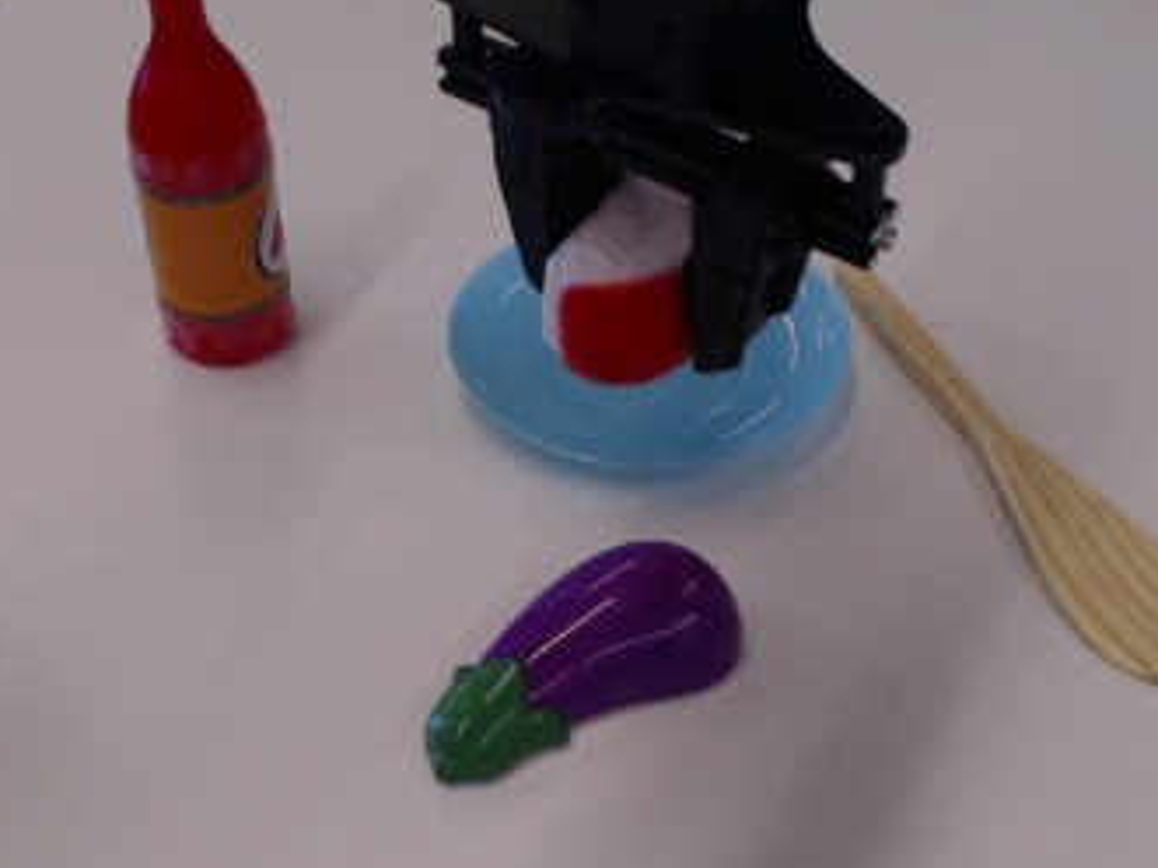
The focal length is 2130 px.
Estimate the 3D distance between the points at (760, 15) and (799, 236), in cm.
4.1
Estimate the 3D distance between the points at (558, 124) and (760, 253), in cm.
5.1
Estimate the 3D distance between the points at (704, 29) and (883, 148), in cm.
3.8
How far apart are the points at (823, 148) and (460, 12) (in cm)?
8.6
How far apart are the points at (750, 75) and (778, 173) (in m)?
0.019
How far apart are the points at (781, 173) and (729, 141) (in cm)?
2.0
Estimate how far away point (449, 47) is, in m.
0.433
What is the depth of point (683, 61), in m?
0.383
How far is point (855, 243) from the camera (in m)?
0.396
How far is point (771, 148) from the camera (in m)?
0.398
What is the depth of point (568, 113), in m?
0.421
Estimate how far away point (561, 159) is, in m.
0.431
